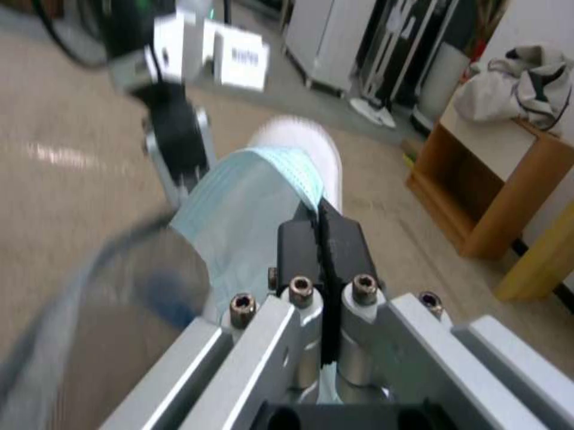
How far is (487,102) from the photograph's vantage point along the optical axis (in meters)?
1.111

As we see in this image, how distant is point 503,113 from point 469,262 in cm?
45.7

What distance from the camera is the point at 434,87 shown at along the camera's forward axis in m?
2.218

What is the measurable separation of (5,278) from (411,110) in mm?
2633

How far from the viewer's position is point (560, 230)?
1.012 metres

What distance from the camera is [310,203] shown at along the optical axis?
0.126 meters

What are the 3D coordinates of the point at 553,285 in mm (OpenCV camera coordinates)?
(1155, 230, 1257)

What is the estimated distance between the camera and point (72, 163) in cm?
76.0

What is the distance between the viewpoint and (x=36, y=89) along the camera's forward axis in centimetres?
90.4

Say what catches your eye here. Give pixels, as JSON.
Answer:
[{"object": "mask", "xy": [252, 208]}]

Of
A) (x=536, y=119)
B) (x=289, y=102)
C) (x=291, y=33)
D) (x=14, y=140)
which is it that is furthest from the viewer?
(x=291, y=33)

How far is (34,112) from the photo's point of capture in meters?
0.835

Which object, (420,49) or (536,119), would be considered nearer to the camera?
(536,119)

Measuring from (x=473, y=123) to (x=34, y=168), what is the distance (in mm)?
1479

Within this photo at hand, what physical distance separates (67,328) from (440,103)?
2.503 meters

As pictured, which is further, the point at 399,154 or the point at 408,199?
the point at 399,154

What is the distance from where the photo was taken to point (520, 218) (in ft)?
4.171

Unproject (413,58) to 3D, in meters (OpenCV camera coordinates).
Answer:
(0.983, -0.920, 2.268)
